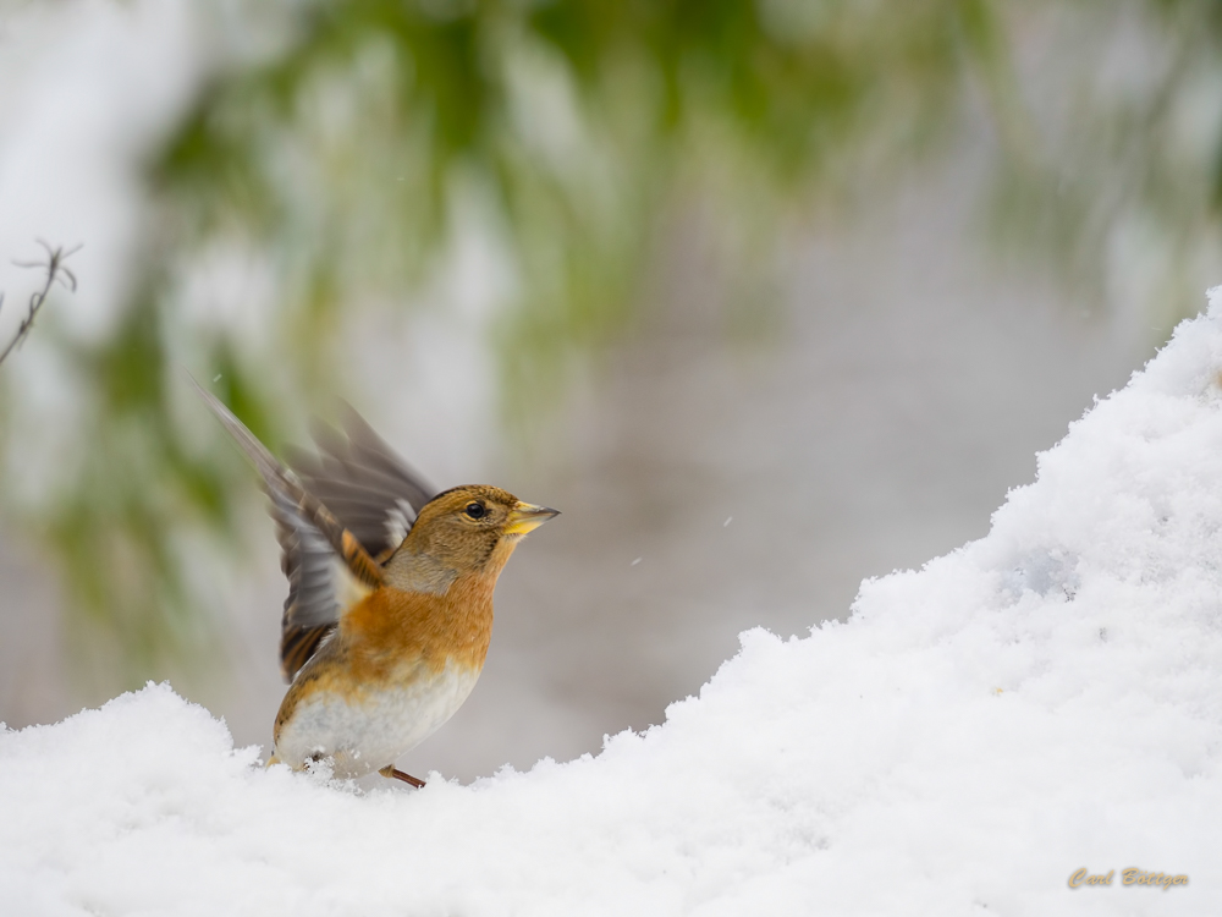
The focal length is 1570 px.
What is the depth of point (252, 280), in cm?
59.4
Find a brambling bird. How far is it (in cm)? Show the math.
Position in the image: (397, 607)
Opposite edges: (375, 434), (379, 772)
Apparent size = sqrt((379 - 375)^2 + (772 - 434)^2) = 338 px
Actual size: about 9.8 cm
Distance from the camera = focal length * actual size / apparent size = 1570 * 9.8 / 338 = 45.5 cm
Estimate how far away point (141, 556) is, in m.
0.589
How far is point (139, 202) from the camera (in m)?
0.591
